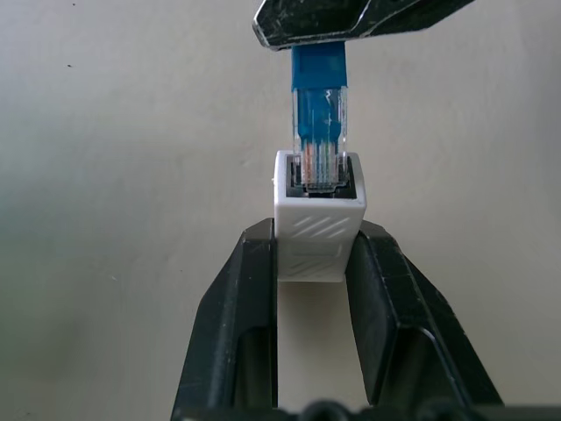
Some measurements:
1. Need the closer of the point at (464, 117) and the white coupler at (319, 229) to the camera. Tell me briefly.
The white coupler at (319, 229), by the look of it.
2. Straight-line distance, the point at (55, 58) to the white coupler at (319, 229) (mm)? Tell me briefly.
approx 114 millimetres
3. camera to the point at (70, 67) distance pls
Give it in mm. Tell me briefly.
Looks like 121 millimetres.
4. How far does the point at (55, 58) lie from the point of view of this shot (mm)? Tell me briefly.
121 millimetres, roughly.
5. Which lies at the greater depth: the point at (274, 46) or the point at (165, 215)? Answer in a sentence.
That's the point at (165, 215).
